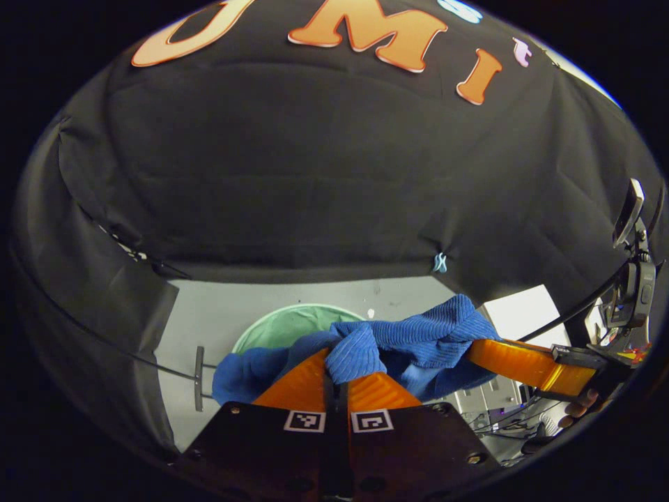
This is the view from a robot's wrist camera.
What's the length of the vector from the green laundry hamper near x=284, y=324 to the grey floor near x=313, y=293? Roughly is fine. -> Approximately 63 centimeters
What is the depth value of the grey floor near x=313, y=293? Roughly is fine. -> Approximately 111 centimeters
is the point at x=410, y=289 nearer to camera compared to the point at x=237, y=148 -> No
Can you measure the point at x=322, y=164 to the point at x=328, y=208? Roughly is fine. -> Approximately 20 centimeters
